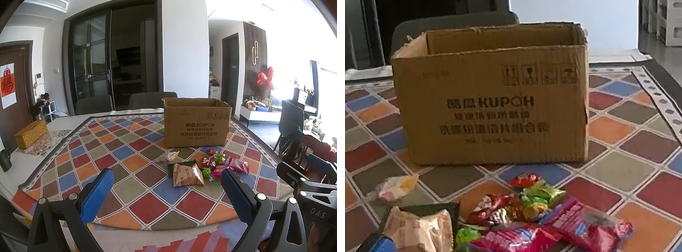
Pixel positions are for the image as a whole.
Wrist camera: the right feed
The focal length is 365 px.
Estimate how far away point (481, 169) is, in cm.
45.8
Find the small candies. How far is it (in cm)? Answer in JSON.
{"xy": [519, 203], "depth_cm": 38.2}
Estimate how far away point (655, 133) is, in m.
0.52
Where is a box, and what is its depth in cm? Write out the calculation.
Position in the image: (492, 99)
Opposite edges: (396, 96), (587, 91)
Apparent size = √((587 - 396)² + (96 - 91)²) = 191 px
Actual size ≈ 22.9 cm
Depth = focal length · actual size / apparent size = 365 · 22.9 / 191 = 43.8 cm
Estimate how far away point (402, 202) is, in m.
0.40
